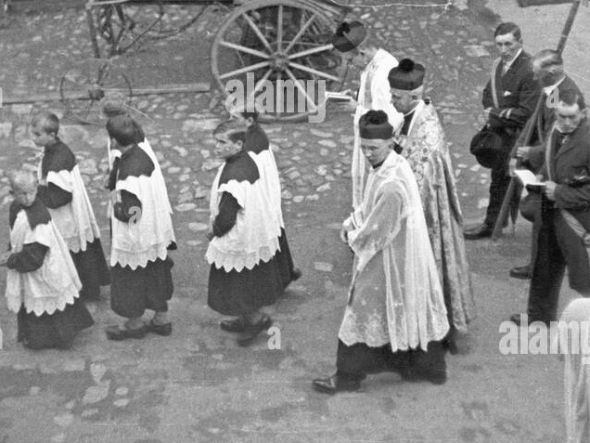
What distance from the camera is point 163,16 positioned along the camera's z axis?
10.5 meters

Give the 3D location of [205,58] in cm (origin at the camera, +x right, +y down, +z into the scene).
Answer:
(-78, -143, 977)

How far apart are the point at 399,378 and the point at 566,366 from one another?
1215mm

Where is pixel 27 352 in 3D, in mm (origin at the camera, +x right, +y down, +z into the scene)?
(-1518, 739, 6439)

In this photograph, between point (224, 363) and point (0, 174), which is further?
point (0, 174)

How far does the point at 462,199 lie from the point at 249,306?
2129 mm

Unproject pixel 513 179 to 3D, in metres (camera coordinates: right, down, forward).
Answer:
(1.34, -0.26, 6.94)

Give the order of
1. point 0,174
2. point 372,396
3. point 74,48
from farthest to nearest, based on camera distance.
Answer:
1. point 74,48
2. point 0,174
3. point 372,396

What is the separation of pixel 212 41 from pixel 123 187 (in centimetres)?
311

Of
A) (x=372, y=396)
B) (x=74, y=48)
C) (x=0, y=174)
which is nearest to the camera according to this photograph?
(x=372, y=396)

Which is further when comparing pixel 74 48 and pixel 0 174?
pixel 74 48

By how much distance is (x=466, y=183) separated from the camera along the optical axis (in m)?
8.04

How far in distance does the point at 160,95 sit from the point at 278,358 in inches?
137

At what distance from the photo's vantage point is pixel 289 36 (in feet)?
28.8

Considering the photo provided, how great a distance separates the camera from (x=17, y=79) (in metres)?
9.76

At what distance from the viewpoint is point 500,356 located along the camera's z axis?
20.3ft

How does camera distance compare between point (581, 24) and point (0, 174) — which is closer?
point (0, 174)

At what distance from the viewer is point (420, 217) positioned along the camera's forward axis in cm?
573

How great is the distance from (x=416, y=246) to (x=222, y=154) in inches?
48.0

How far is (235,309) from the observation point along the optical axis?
6438mm

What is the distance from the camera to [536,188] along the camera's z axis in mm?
6210

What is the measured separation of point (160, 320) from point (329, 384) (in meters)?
1.15

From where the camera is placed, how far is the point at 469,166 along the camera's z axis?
8.20m
